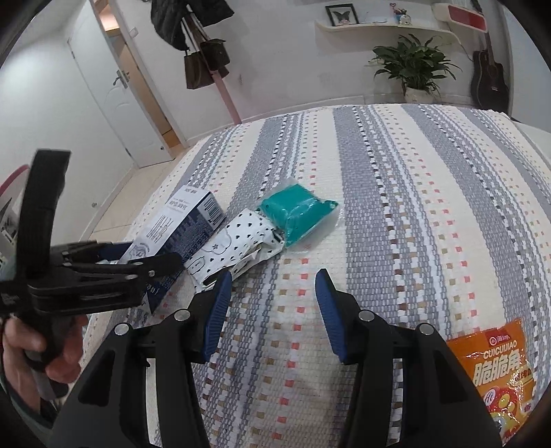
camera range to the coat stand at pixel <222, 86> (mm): 1111
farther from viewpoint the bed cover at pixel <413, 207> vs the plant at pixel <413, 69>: plant
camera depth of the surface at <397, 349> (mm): 60
